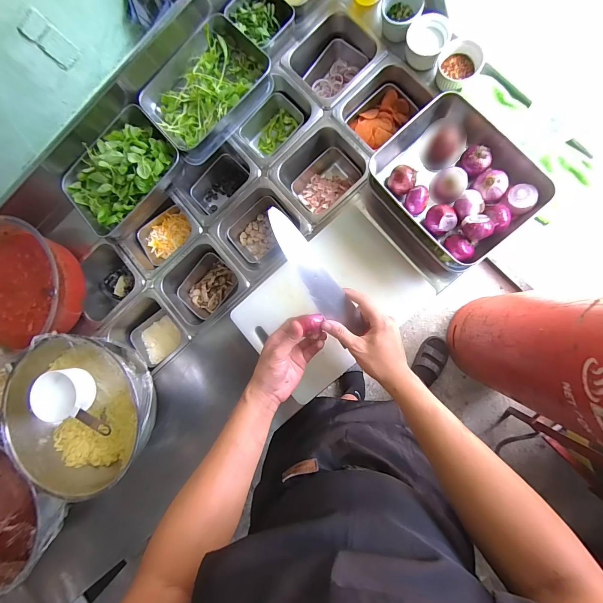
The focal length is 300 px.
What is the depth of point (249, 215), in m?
0.642
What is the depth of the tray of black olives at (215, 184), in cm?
71.3
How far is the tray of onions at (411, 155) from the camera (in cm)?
52.3
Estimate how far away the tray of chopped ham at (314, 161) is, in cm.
67.5
